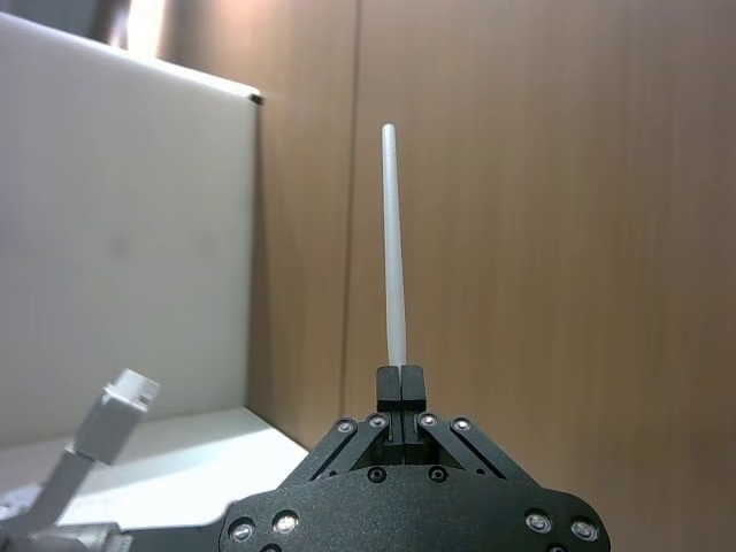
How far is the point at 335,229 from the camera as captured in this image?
71.1 centimetres

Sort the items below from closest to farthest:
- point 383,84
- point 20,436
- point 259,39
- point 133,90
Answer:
1. point 383,84
2. point 20,436
3. point 133,90
4. point 259,39

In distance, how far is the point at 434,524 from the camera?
99mm

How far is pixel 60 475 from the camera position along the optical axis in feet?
0.867

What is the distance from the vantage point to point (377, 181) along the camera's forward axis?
627mm

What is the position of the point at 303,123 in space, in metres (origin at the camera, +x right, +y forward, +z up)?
(-0.118, 0.788, 0.267)

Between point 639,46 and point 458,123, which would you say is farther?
point 458,123

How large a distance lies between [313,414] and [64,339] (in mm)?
428

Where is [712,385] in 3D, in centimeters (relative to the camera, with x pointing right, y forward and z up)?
(25.0, 32.7, -8.0)

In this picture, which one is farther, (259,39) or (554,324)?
(259,39)

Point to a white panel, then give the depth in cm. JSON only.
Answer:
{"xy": [128, 229], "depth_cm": 78.9}

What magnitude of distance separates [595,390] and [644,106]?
0.795ft

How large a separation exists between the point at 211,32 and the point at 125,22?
130.5 cm

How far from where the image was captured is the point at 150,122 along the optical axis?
2.619 feet

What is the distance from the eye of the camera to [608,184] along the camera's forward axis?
38.6 centimetres

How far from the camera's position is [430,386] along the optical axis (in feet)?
1.814

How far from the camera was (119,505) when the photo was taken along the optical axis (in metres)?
0.571

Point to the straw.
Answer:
(396,263)

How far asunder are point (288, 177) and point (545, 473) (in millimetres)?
630
